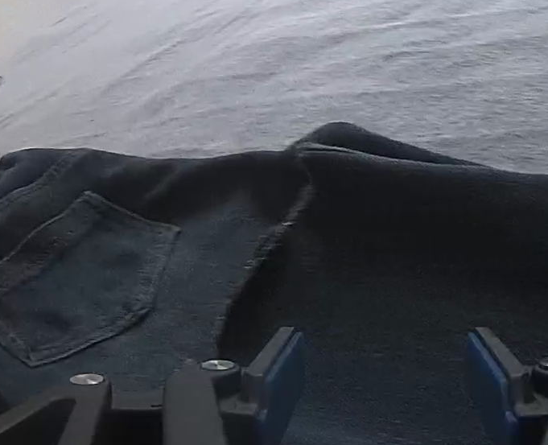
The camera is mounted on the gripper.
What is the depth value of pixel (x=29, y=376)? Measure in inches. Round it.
~10 inches
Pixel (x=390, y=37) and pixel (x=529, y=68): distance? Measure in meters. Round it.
~0.15 meters
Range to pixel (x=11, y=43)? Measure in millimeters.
~1869 millimeters
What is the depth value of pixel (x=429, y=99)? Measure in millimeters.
~356 millimeters
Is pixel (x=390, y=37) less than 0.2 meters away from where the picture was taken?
No
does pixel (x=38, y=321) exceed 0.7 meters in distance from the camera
No
